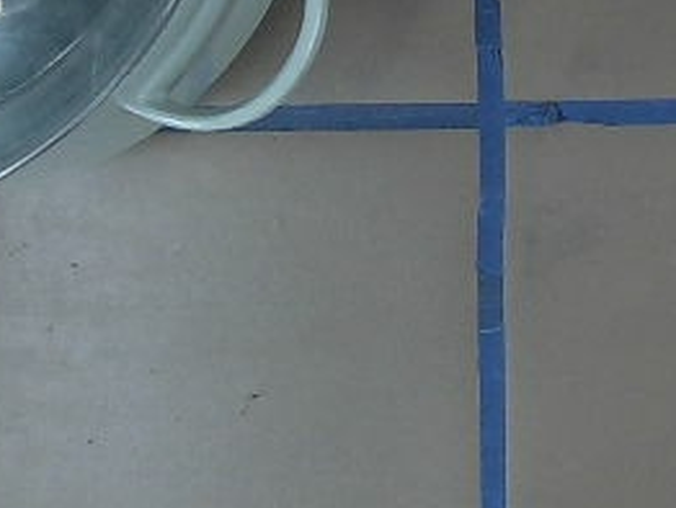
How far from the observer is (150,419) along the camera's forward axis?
489 millimetres

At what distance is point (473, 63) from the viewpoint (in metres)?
0.447

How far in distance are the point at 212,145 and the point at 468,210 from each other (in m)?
0.100

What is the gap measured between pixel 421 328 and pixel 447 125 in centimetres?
8.0

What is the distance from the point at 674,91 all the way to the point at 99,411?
0.255m

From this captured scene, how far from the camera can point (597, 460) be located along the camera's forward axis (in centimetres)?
47.1

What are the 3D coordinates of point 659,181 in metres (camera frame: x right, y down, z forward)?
(0.122, -0.027, 0.447)

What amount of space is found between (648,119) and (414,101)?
0.294 feet

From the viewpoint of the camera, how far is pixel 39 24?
399mm

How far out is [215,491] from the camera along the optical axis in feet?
1.612

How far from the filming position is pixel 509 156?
1.484 feet

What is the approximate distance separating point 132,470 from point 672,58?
0.868 feet

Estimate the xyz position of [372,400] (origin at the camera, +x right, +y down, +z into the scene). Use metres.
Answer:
(0.014, 0.057, 0.477)

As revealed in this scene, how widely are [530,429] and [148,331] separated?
0.153 meters

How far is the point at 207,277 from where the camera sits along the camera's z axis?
18.71 inches

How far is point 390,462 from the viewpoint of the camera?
0.481 meters

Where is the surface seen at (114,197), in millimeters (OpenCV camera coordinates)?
(-84, -22, 474)

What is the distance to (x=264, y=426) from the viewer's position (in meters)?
0.484
